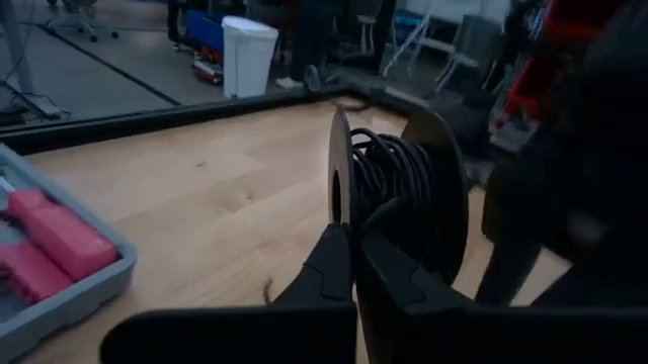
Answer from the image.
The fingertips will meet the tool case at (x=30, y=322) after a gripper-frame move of 142 mm left, 52 mm down and 19 mm forward.
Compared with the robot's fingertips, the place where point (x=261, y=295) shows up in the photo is lower.
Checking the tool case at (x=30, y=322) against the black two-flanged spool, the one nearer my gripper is the black two-flanged spool.
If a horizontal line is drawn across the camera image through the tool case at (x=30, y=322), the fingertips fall above it.
